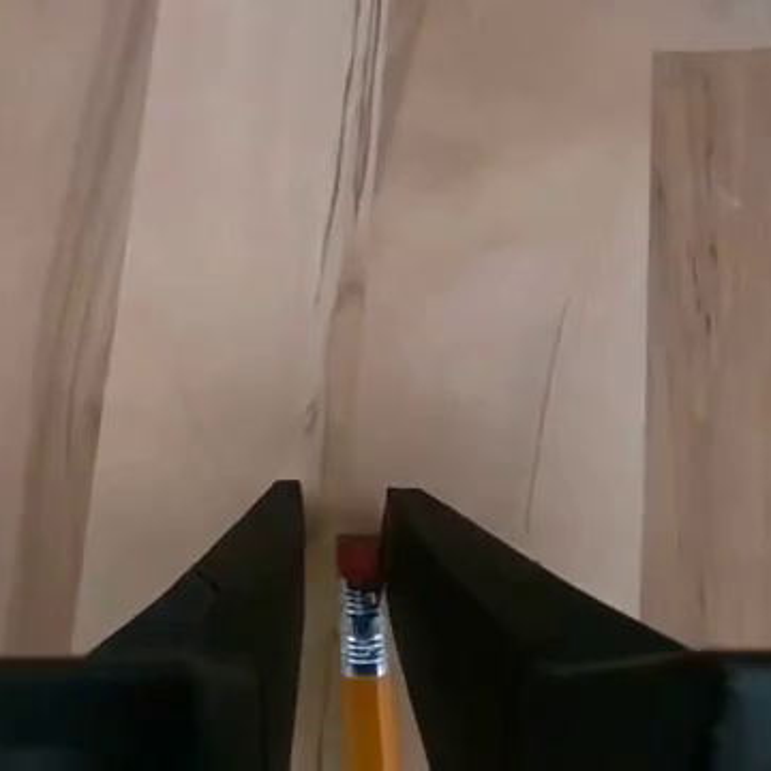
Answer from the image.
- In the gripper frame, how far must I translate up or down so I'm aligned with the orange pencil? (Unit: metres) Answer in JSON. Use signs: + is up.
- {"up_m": -0.018}
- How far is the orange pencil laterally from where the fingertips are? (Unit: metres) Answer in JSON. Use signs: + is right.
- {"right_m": 0.001}
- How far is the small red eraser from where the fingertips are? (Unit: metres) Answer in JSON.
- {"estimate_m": 0.009}
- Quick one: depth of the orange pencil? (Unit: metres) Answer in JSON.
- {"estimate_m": 0.095}
